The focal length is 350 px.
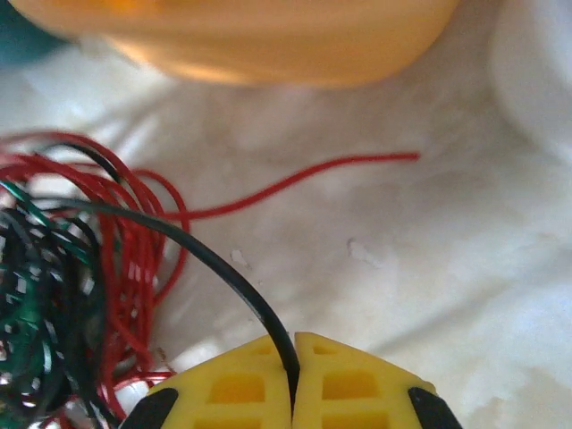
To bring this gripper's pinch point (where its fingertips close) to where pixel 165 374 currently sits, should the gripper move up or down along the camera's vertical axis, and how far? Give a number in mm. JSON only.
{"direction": "down", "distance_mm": 34}

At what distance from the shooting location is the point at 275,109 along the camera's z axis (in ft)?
0.50

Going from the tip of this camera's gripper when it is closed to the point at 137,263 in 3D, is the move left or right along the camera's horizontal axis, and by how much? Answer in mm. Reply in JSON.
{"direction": "left", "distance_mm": 61}

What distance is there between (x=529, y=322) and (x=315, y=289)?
0.08 m

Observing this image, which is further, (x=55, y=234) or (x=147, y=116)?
(x=147, y=116)

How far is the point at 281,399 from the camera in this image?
6.0 cm

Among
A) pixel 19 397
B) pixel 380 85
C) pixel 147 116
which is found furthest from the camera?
pixel 147 116

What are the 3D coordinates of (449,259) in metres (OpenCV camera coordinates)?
(0.063, 0.016, 0.136)

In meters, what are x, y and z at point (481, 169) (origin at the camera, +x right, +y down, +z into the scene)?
(0.075, -0.019, 0.134)

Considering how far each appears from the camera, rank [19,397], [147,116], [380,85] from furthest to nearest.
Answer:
[147,116], [380,85], [19,397]

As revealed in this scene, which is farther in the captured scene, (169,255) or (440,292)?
(169,255)

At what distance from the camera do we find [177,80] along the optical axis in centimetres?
16.5

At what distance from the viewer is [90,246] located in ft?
0.46

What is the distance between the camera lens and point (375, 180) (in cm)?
14.3

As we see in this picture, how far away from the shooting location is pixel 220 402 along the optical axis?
0.07 m

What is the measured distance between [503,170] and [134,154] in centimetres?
16.0

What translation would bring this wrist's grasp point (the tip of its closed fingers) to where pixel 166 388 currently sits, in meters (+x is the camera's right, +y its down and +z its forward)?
(-0.022, -0.004, -0.030)

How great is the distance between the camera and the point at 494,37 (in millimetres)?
135

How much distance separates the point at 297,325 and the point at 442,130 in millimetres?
99

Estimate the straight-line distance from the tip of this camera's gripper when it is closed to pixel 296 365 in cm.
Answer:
2.3

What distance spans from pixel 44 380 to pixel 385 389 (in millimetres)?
113

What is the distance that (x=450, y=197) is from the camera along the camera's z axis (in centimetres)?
13.6

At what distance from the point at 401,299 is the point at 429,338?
0.02 m

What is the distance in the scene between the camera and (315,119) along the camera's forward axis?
0.15 metres

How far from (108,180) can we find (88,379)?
0.07 m

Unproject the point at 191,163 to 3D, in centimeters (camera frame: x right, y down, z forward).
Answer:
(-4.3, -2.5, 16.2)
